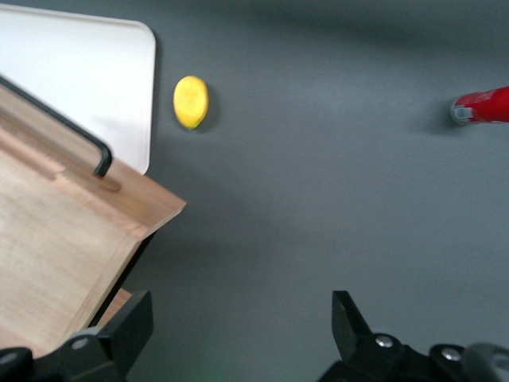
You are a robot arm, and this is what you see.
<question>If the lemon were spun around to face directly away from the handle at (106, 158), which side of the picture would it be facing, left or right? Format: JSON</question>
<answer>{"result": "right"}</answer>
<question>Would the handle need a longer hook than the lemon to pull it in to the camera? Format: JSON</question>
<answer>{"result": "no"}</answer>
<question>Moving from the lemon to the handle, does the horizontal pixel coordinate increase? Format: JSON</question>
<answer>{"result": "no"}</answer>
<question>If the two were slid sideways, each keeping its distance from the camera, until they overlapped in the picture, which of the handle or the lemon would be partly hidden? Format: JSON</question>
<answer>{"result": "the lemon"}</answer>
